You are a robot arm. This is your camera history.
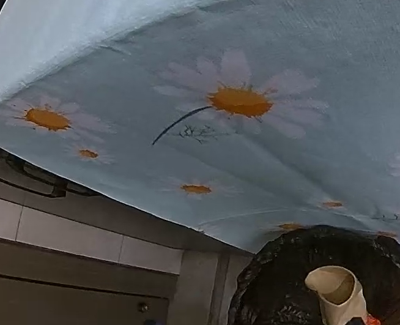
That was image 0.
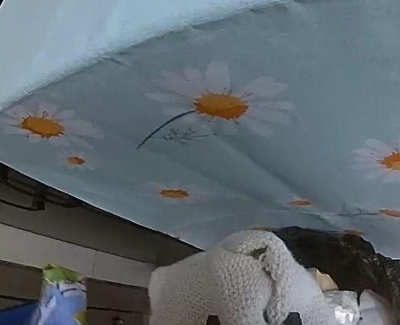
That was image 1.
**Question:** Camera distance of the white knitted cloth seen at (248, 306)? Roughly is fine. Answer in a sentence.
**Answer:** The distance between the lens and the white knitted cloth seen at (248, 306) is 11 centimeters.

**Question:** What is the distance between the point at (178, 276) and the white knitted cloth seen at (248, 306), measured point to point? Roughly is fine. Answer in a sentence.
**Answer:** The direct distance between the point at (178, 276) and the white knitted cloth seen at (248, 306) works out to 4 centimeters.

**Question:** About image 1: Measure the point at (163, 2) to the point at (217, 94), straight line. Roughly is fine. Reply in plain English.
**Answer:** Straight-line distance, the point at (163, 2) to the point at (217, 94): 5 centimeters.

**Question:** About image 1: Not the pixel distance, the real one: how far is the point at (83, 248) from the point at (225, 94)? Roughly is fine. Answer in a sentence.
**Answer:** The point at (83, 248) and the point at (225, 94) sit about 86 centimeters from each other.

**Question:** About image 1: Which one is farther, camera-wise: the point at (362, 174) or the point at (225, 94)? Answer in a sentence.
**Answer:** Comparing the point at (362, 174) with the point at (225, 94), the object at greater depth is the point at (362, 174).

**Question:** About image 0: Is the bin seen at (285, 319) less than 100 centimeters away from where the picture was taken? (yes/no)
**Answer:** yes

